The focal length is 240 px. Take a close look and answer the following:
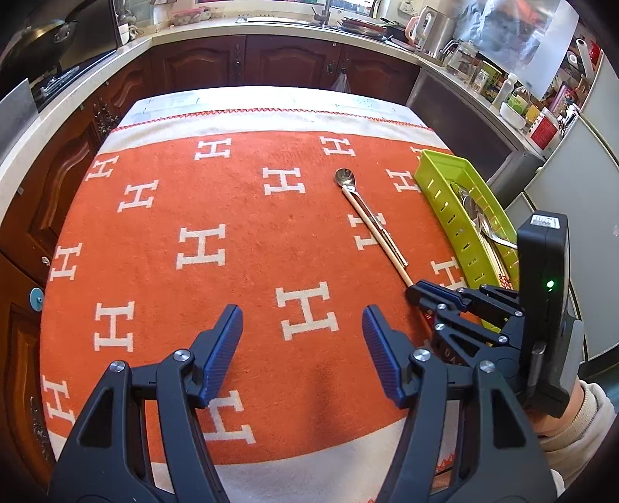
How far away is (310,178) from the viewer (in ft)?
0.918

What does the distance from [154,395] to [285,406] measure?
0.386ft

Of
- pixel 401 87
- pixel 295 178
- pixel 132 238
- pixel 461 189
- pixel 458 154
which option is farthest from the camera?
pixel 401 87

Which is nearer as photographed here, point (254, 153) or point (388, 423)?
point (388, 423)

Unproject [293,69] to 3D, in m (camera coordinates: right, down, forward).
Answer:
(-0.040, -0.676, 0.745)

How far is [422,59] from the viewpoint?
0.748 m

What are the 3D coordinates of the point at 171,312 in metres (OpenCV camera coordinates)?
(-0.110, 0.057, 0.171)

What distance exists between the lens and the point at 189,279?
0.190m

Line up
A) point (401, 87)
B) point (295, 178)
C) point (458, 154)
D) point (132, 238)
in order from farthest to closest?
1. point (401, 87)
2. point (458, 154)
3. point (295, 178)
4. point (132, 238)

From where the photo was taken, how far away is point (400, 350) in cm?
8.1

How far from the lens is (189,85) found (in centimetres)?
68.3

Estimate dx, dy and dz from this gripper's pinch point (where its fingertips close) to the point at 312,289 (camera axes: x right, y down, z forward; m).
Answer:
(0.008, 0.005, 0.075)

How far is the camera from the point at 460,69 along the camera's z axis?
2.255 ft

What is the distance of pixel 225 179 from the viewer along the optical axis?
25.7 cm

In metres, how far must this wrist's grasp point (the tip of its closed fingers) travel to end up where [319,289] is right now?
0.078

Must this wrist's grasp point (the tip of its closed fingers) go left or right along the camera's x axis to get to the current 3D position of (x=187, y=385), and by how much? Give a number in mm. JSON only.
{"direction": "left", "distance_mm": 40}

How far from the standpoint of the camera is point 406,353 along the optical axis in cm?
7.8

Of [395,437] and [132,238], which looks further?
[132,238]

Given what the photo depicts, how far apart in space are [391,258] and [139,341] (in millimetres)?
250

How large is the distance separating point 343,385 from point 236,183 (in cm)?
22.9

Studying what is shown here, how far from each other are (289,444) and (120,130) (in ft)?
1.603

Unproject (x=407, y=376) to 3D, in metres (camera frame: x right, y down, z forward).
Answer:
(0.037, 0.047, 0.068)

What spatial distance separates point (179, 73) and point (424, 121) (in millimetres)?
1007

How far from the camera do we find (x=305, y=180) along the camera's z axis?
0.276 m

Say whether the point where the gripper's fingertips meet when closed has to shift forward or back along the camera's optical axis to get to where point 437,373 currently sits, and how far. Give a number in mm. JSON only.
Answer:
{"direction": "back", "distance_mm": 68}

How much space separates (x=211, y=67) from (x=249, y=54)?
0.479 feet

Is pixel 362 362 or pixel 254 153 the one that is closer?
pixel 362 362
